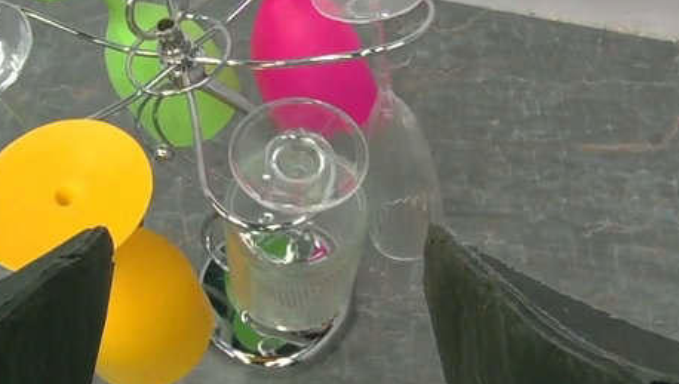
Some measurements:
Distance of pixel (613,263) from the lens?
A. 58.9 cm B. 37.9 cm C. 24.3 cm
A. 58.9 cm
How far back from pixel (444,319) is pixel (642,88) along the optical axis?
A. 265.0 cm B. 121.0 cm C. 55.2 cm D. 25.2 cm
C. 55.2 cm
distance from pixel (642,88) to pixel (561,74)?
A. 7.9 cm B. 16.9 cm
A. 7.9 cm
What's the camera depth reading for pixel (254,246)?
A. 59.5 cm B. 28.0 cm
B. 28.0 cm
Can you tell me whether pixel (561,74) or pixel (326,48) is closer to the camera?
A. pixel (326,48) B. pixel (561,74)
A. pixel (326,48)
